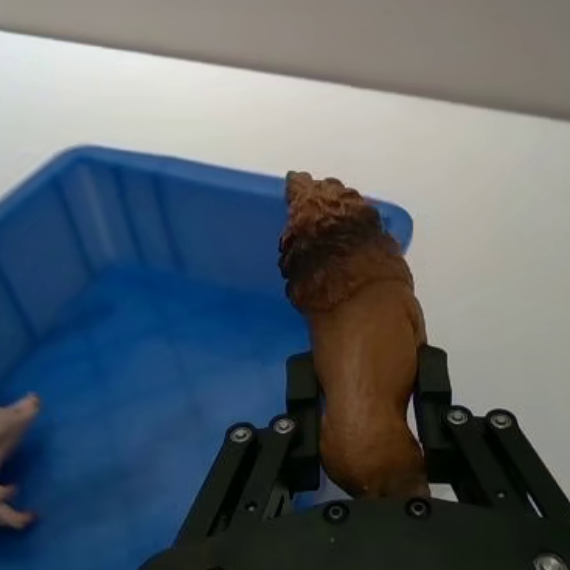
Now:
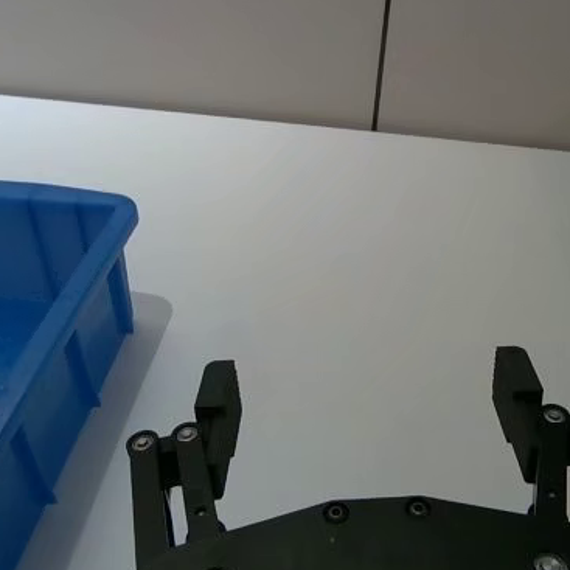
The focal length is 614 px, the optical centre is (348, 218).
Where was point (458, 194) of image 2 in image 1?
out of view
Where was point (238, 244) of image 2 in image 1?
[491, 256]
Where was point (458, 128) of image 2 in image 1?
out of view
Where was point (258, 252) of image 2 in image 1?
[515, 268]
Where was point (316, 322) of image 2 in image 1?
out of view
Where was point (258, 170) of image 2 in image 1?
[506, 170]
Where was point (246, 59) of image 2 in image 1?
[494, 45]
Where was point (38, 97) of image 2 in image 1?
[273, 75]
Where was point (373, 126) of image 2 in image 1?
out of view
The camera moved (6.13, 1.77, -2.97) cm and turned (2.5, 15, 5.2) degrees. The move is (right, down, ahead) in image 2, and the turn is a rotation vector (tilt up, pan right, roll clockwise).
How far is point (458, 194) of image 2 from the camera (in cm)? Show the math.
In image 1: out of view, so can't triangulate
Depth ≈ 45.1 cm
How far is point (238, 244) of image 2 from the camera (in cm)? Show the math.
In image 1: (491, 256)
Lens distortion: small
Corrected for the turn = (491, 256) rotated by (-2.5, -15, -5.2) degrees = (332, 276)
Shift in x = 332 - 238 = 94 px
Pixels from centre = 332 - 348 = -16 px
Depth = (focal length * move right - pixels from centre * move ahead) / shift = (614 * 6.13 - (-16) * (-2.97)) / 94 = (3763.82 - 47.52) / 94 = 3716.3 / 94 = 39.5 cm
